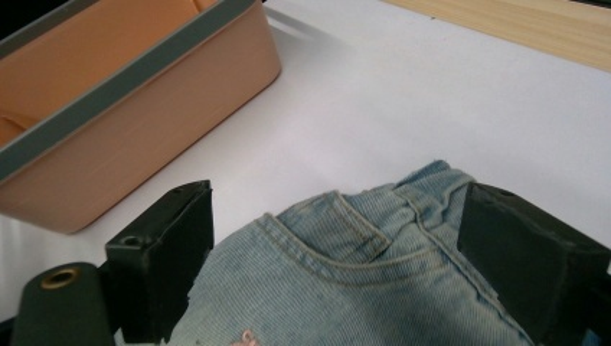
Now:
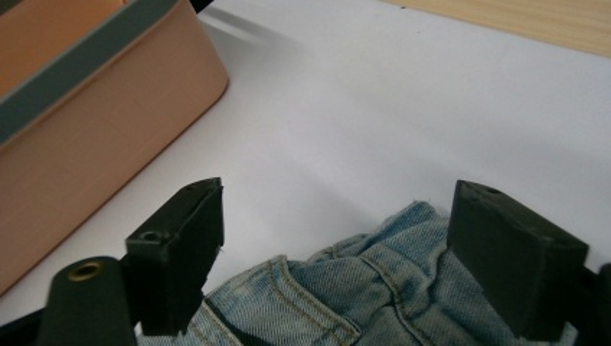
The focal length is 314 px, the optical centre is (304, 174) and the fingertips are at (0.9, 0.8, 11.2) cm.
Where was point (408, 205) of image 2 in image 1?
[429, 162]
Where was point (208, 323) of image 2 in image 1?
[278, 231]
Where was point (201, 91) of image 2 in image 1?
[260, 74]
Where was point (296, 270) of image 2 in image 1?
[346, 197]
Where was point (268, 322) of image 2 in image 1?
[324, 231]
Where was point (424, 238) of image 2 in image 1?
[441, 181]
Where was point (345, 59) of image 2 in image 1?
[381, 57]
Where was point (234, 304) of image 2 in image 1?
[298, 220]
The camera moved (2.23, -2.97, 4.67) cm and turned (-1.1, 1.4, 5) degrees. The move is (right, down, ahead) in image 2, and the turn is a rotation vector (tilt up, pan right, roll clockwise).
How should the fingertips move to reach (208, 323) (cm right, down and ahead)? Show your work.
Match in image 1: (278, 231)
Lens distortion: small
With the camera's turn undone = (278, 231) rotated by (1.1, -1.4, -5) degrees = (275, 227)
Shift in y = 227 - 323 = -96 px
Pixels from centre = 227 - 174 = 53 px
Depth = (focal length · move down - pixels from centre · move ahead) / shift = (314 · (-2.97) - 53 · 4.67) / (-96) = (-932.58 - 247.51) / (-96) = -1180.09 / (-96) = 12.3 cm
Right of the camera = (x - centre x) · depth / focal length = (208 - 304) · 12.3 / 314 = -3.8 cm
Down from the camera = (y - centre y) · depth / focal length = (323 - 174) · 12.3 / 314 = 5.8 cm
Offset = (right, down, depth) - fingertips = (-3.8, 5.8, 12.3) - (0.9, 0.8, 11.2) = (-4.7, 5.0, 1.1) cm
Between the fingers? no
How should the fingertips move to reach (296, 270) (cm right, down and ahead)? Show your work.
Match in image 1: (346, 197)
Lens distortion: small
With the camera's turn undone = (346, 197) rotated by (1.1, -1.4, -5) degrees = (340, 187)
Shift in y = 187 - 270 = -83 px
Pixels from centre = 187 - 174 = 13 px
Depth = (focal length · move down - pixels from centre · move ahead) / shift = (314 · (-2.97) - 13 · 4.67) / (-83) = (-932.58 - 60.71) / (-83) = -993.29 / (-83) = 12.0 cm
Right of the camera = (x - centre x) · depth / focal length = (296 - 304) · 12.0 / 314 = -0.3 cm
Down from the camera = (y - centre y) · depth / focal length = (270 - 174) · 12.0 / 314 = 3.7 cm
Offset = (right, down, depth) - fingertips = (-0.3, 3.7, 12.0) - (0.9, 0.8, 11.2) = (-1.2, 2.9, 0.8) cm
Between the fingers? no
